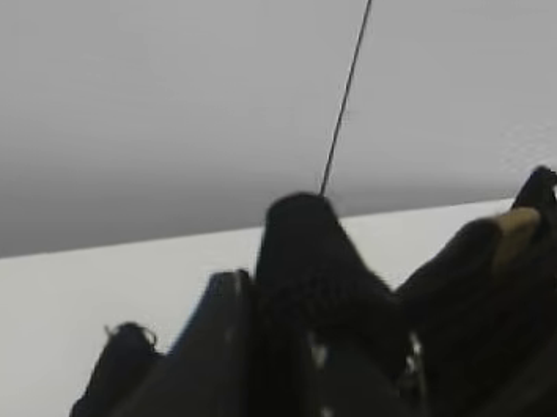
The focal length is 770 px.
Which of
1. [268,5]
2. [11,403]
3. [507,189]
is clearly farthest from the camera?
[507,189]

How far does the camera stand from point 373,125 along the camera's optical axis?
2.195 feet

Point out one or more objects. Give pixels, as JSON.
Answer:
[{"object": "bag", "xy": [310, 247]}]

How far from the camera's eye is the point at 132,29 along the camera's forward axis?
534 millimetres

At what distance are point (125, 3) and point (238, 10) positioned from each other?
8.6cm

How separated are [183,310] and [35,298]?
0.093m

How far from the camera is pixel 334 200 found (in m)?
0.693

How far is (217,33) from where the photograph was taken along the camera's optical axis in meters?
0.563

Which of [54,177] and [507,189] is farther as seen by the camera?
[507,189]

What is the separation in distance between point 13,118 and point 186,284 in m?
0.167

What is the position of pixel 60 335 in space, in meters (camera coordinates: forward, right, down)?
(0.465, -0.129, 0.075)

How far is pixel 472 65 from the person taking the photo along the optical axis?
680 mm

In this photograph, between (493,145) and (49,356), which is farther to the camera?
(493,145)

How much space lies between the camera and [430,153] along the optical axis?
714mm

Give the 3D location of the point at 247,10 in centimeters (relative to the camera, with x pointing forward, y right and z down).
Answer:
(56.2, -2.3, -14.7)

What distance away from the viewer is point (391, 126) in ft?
2.224

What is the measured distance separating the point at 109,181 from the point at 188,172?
63 mm

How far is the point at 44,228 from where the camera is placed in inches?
23.22
